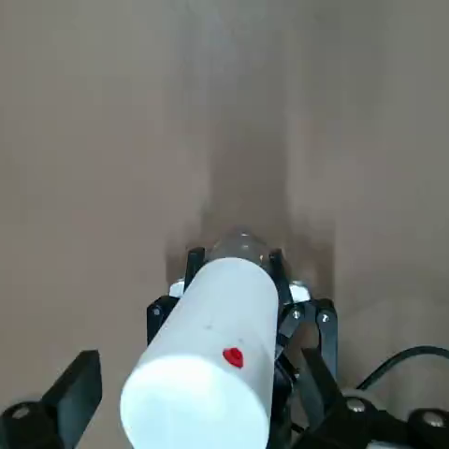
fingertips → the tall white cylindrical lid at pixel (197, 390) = 24 millimetres
